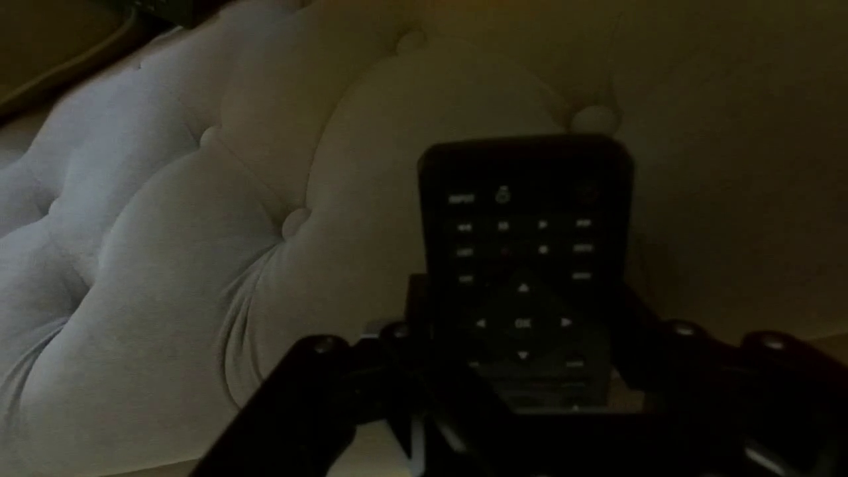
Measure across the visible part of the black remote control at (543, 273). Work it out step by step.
True span ≈ 5.6 cm
Endpoints: (429, 280), (623, 269)
Apparent span = √((623 - 429)² + (280 - 269)²) = 194 px
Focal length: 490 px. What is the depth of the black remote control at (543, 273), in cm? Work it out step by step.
Depth = focal length × true span / apparent span = 490 × 5.6 / 194 = 14.1 cm
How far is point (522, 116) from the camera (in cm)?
21.8
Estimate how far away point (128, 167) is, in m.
0.350
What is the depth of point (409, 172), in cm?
21.8
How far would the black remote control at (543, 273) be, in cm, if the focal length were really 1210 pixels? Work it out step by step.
Depth = focal length × true span / apparent span = 1210 × 5.6 / 194 = 34.9 cm
